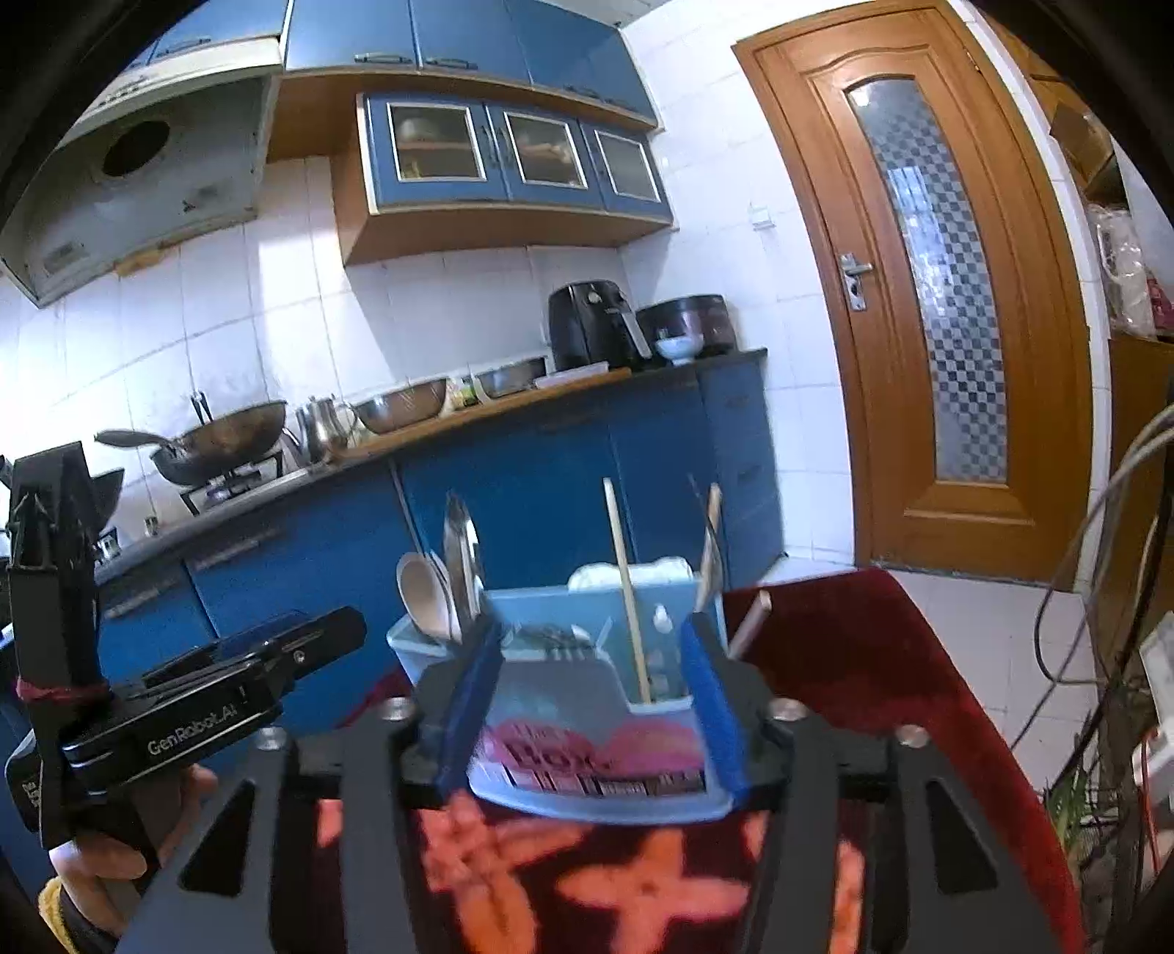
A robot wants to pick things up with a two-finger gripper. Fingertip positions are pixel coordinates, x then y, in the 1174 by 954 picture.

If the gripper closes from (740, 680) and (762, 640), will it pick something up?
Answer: Yes

